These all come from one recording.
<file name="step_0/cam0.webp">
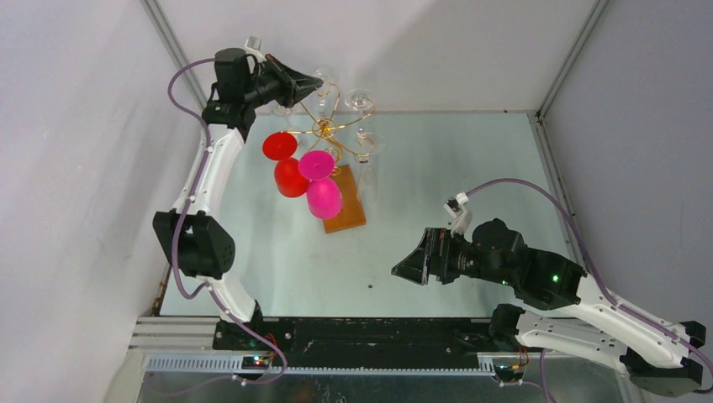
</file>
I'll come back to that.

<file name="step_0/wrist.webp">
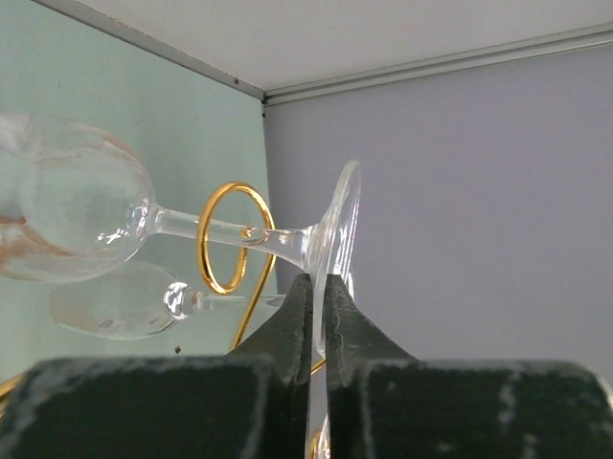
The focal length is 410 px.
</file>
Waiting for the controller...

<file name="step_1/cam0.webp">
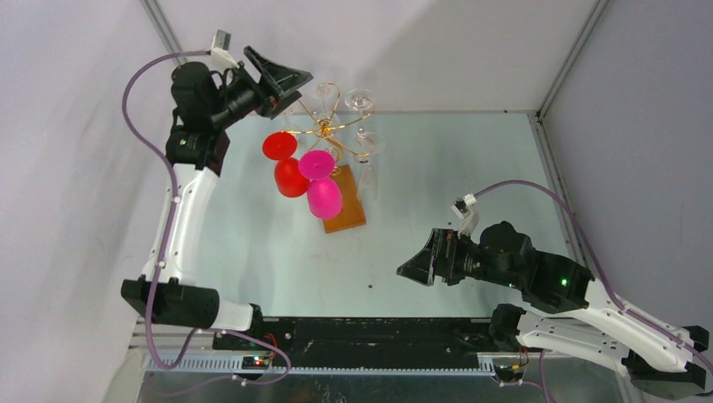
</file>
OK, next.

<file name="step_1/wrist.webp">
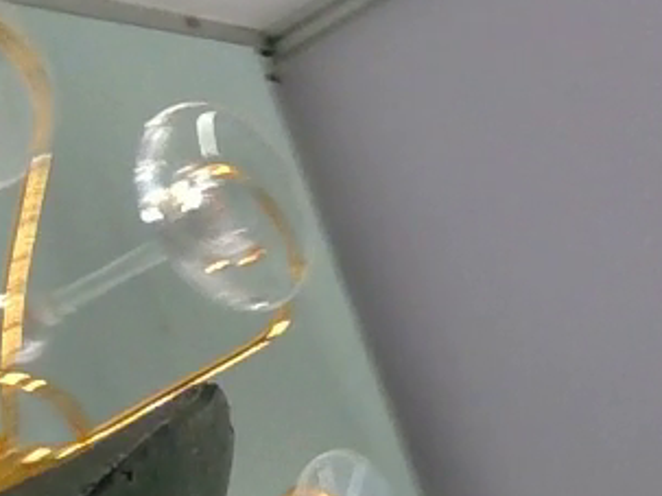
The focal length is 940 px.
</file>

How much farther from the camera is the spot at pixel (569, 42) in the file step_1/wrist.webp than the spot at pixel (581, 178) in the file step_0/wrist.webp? 17.1 centimeters
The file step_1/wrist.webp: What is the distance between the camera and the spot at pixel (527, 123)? about 92.7 centimeters
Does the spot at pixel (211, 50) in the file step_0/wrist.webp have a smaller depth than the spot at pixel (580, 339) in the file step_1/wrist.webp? yes
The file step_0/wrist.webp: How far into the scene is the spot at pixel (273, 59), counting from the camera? about 75.3 centimeters
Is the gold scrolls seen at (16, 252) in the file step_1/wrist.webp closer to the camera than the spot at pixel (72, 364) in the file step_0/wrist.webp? no
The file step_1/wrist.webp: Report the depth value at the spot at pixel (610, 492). about 90.3 centimeters
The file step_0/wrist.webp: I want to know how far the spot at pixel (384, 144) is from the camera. about 87.0 centimeters
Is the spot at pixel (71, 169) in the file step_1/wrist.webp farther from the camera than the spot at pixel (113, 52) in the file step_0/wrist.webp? yes
